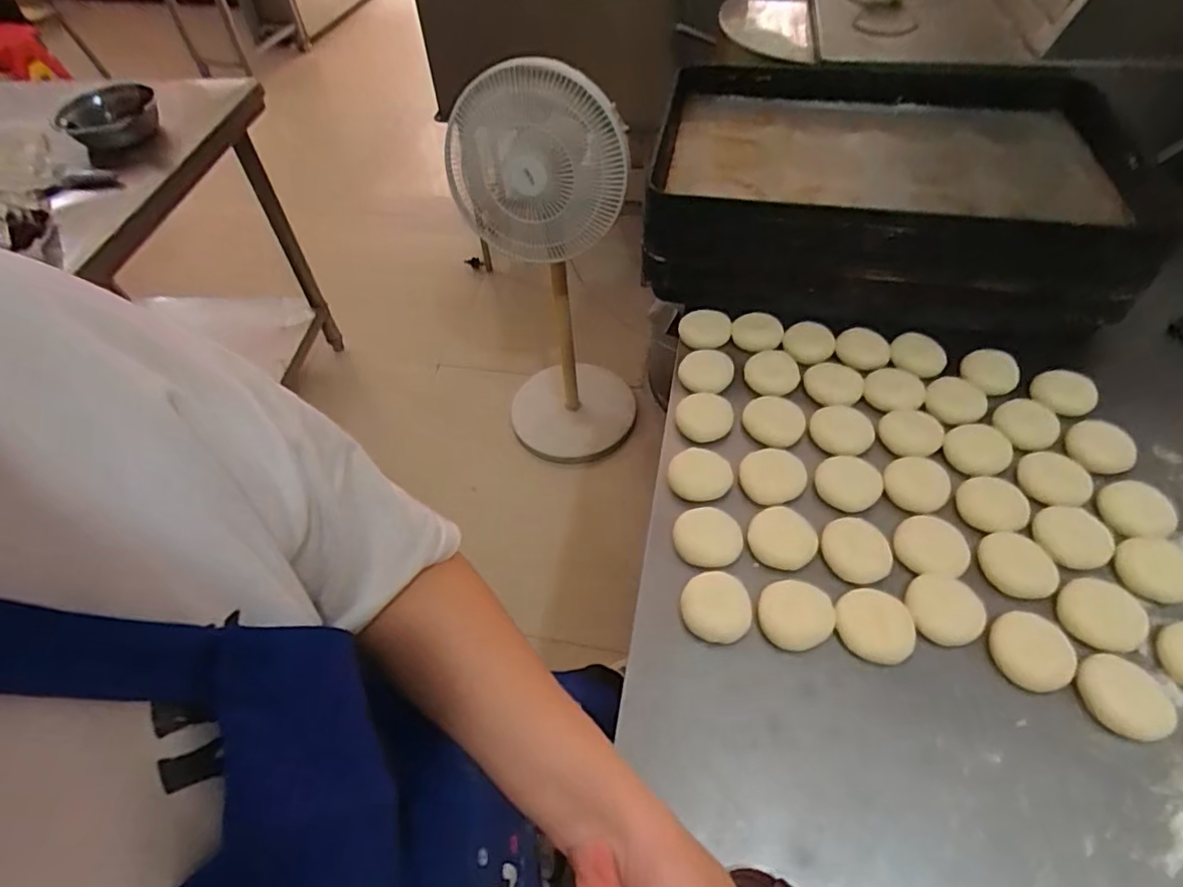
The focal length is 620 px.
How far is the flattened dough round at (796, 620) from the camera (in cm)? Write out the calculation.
Opposite edges: (756, 616), (835, 616)
True span ≈ 7.3 cm
Span in the image = 835 - 756 = 79 px
Distance from the camera = focal length × true span / span in the image = 620 × 7.3 / 79 = 57.3 cm
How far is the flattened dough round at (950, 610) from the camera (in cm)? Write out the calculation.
Opposite edges: (906, 606), (984, 606)
True span ≈ 7.3 cm
Span in the image = 984 - 906 = 78 px
Distance from the camera = focal length × true span / span in the image = 620 × 7.3 / 78 = 58.0 cm
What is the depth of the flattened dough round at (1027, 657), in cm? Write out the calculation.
Opposite edges: (989, 652), (1075, 652)
True span ≈ 7.7 cm
Span in the image = 1075 - 989 = 86 px
Distance from the camera = focal length × true span / span in the image = 620 × 7.7 / 86 = 55.5 cm
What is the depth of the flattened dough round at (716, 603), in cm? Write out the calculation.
Opposite edges: (679, 608), (752, 608)
True span ≈ 6.9 cm
Span in the image = 752 - 679 = 73 px
Distance from the camera = focal length × true span / span in the image = 620 × 6.9 / 73 = 58.6 cm
